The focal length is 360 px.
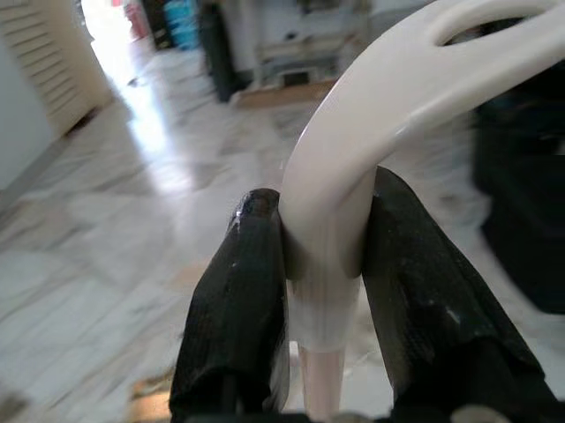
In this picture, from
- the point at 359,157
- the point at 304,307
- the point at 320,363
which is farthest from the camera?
the point at 320,363

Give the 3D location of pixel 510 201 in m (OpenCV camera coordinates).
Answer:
(0.570, -0.008, 0.890)

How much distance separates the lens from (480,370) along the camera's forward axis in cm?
7.0

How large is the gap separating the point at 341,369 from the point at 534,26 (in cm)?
12.3

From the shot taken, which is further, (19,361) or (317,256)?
(19,361)

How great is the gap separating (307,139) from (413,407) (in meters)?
0.059

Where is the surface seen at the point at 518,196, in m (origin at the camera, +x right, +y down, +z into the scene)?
(0.574, -0.019, 0.866)

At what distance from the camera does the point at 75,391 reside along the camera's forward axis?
2.839 feet

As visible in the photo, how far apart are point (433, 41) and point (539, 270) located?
0.995 m

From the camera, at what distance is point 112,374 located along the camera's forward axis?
0.886 m

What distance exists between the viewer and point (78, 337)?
0.979 metres

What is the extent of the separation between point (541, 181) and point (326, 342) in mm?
1014

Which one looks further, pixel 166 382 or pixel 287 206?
pixel 166 382

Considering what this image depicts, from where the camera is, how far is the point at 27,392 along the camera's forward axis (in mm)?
881

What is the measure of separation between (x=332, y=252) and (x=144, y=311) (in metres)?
1.070

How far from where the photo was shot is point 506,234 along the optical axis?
0.944m

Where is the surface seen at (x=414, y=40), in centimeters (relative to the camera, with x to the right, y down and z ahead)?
(2.4, -3.0, 6.4)

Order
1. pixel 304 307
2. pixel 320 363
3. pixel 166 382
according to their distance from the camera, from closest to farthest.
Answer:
1. pixel 304 307
2. pixel 320 363
3. pixel 166 382

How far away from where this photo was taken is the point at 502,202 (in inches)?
37.27

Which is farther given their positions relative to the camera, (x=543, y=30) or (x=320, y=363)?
(x=320, y=363)

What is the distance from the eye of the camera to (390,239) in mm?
68

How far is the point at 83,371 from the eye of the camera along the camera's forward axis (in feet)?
2.961

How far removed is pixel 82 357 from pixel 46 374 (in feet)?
0.291
